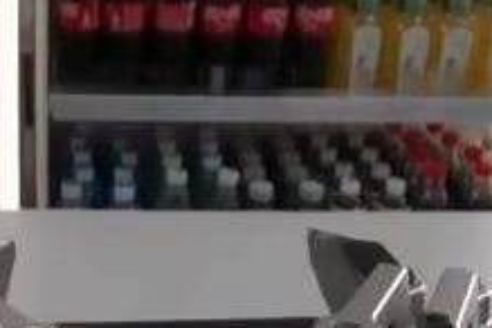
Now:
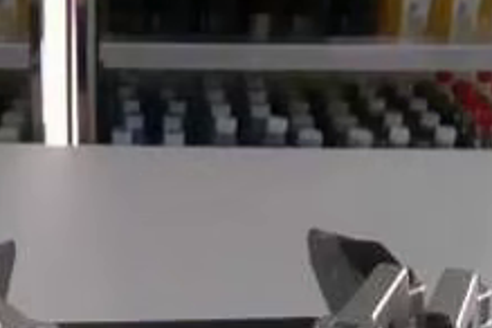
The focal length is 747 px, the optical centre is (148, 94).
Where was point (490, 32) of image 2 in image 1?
[437, 85]
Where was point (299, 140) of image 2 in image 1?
[250, 192]
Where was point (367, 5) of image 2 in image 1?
[317, 57]
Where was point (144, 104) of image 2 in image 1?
[95, 156]
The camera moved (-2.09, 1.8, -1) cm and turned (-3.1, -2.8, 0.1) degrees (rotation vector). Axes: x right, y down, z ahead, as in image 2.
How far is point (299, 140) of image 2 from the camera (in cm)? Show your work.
In image 1: (250, 192)
Lens distortion: small
Without the rotation = (250, 192) rotated by (3.1, 2.8, -0.1) degrees = (287, 152)
Disparity in x = 287 - 299 = -12 px
Pixels from centre = 287 - 148 = 139 px
Depth = (focal length * move right - pixels from centre * move ahead) / disparity = (747 * (-2.09) - 139 * (-1)) / (-12) = (-1561.23 - (-139)) / (-12) = -1422.23 / (-12) = 118.5 cm
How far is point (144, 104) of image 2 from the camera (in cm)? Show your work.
In image 1: (95, 156)
Lens distortion: small
Without the rotation = (95, 156) rotated by (3.1, 2.8, -0.1) degrees = (132, 115)
Disparity in x = 132 - 144 = -12 px
Pixels from centre = 132 - 148 = -16 px
Depth = (focal length * move right - pixels from centre * move ahead) / disparity = (747 * (-2.09) - (-16) * (-1)) / (-12) = (-1561.23 - 16) / (-12) = -1577.23 / (-12) = 131.4 cm
